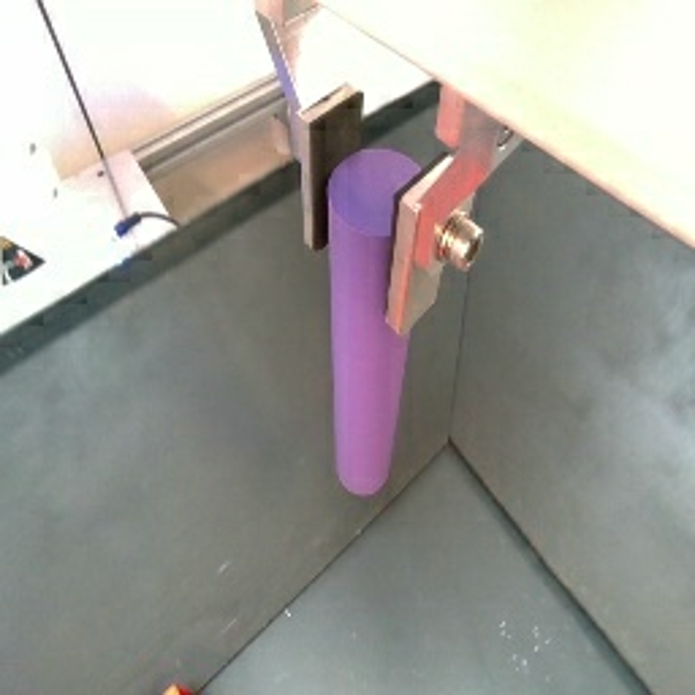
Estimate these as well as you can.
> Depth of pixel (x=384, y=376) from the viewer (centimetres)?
18 centimetres
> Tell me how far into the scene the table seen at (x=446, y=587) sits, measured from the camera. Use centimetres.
34 centimetres
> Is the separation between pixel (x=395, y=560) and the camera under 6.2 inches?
no
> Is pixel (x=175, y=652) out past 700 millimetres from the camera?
no
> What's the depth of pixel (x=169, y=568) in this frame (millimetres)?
292 millimetres
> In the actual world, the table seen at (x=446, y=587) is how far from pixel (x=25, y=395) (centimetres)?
31 centimetres
